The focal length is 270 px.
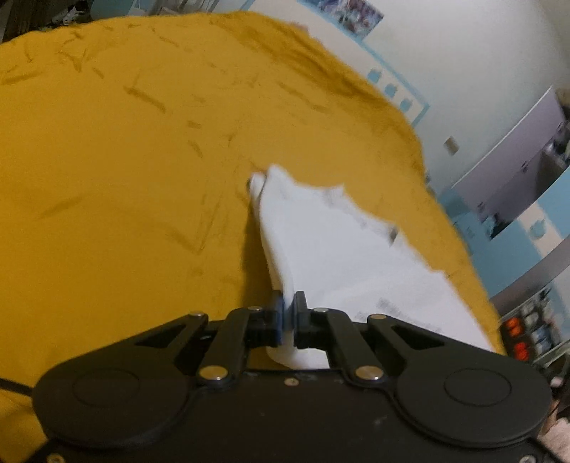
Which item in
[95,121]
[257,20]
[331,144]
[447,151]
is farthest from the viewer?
[447,151]

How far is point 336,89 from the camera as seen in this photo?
1417 millimetres

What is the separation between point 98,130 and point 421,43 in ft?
7.121

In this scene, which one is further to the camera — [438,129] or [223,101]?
[438,129]

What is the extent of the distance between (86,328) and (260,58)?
116.7 centimetres

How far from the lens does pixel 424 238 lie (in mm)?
753

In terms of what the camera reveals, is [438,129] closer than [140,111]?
No

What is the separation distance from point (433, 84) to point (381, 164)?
1354 mm

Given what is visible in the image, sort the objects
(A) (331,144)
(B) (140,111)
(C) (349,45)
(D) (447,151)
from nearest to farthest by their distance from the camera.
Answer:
(B) (140,111) < (A) (331,144) < (C) (349,45) < (D) (447,151)

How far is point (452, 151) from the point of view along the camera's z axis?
2.006 m

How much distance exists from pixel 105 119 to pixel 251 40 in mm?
1178

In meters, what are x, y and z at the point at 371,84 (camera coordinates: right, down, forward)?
(0.531, -0.991, 1.556)

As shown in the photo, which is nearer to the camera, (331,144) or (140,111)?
(140,111)

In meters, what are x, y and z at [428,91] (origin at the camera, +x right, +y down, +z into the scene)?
(1.082, -1.111, 1.704)

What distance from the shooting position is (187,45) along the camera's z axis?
1.825 feet

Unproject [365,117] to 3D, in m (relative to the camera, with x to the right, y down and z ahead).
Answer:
(0.433, -0.678, 1.455)

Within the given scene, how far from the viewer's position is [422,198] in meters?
1.126

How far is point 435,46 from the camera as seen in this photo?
1.456 metres

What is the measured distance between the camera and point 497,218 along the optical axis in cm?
186.6

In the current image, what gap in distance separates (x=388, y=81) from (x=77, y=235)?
6.906 ft

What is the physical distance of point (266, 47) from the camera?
1.140 meters

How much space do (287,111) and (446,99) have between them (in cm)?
180.4

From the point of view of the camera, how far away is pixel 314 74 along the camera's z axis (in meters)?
1.324
